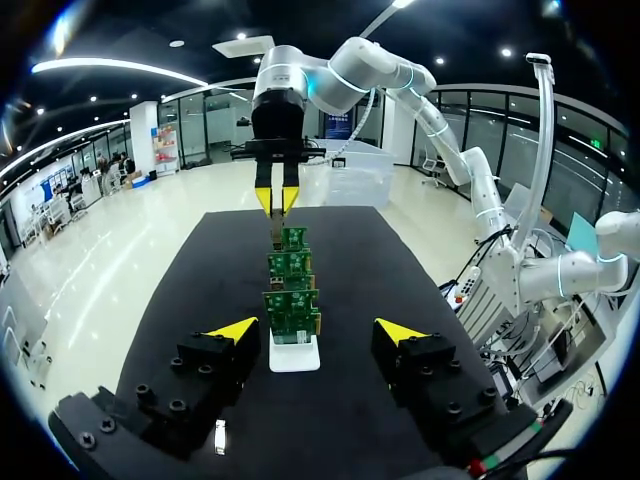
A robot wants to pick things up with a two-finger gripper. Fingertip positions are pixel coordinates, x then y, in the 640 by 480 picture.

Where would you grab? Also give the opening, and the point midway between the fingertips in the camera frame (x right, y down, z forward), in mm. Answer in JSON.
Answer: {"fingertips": [[260, 310], [324, 306]], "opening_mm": 81, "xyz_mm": [-37, 81, 250]}

